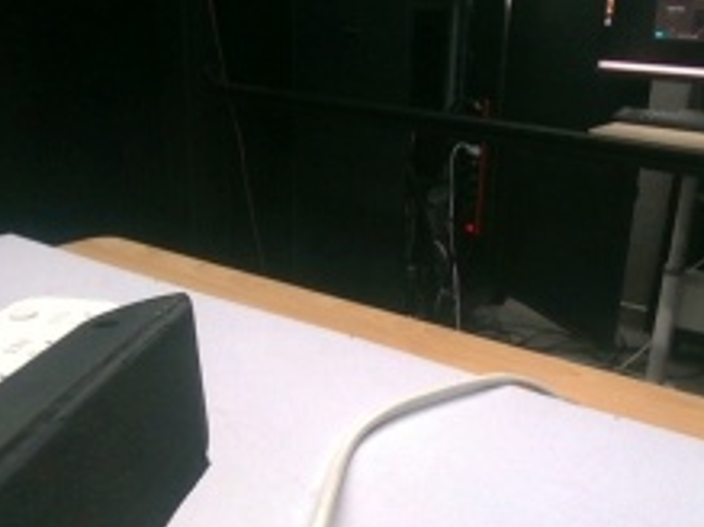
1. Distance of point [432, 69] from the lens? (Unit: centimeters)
about 219.2 cm
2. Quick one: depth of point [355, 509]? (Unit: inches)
about 13.2 in
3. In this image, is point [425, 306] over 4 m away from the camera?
no
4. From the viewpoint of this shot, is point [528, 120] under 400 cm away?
yes
